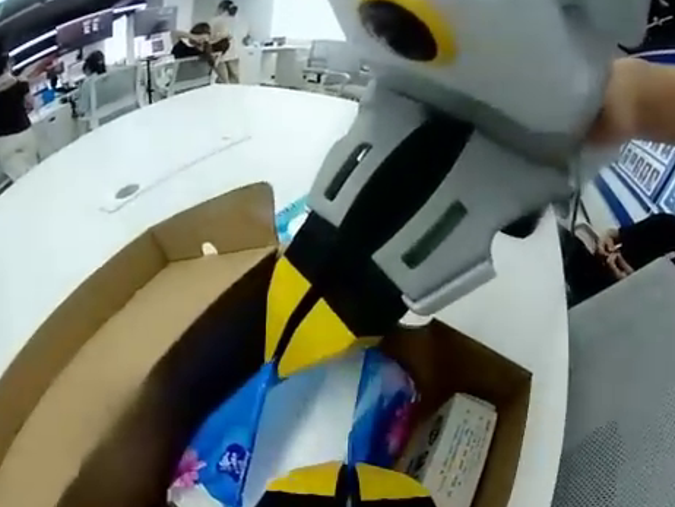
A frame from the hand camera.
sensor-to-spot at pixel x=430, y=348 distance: 14.8cm
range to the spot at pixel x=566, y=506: 13.6cm
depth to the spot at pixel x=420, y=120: 10.2cm
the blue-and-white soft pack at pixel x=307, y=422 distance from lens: 12.0cm
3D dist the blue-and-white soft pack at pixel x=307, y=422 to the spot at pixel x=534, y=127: 13.8cm
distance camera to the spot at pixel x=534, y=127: 6.2cm
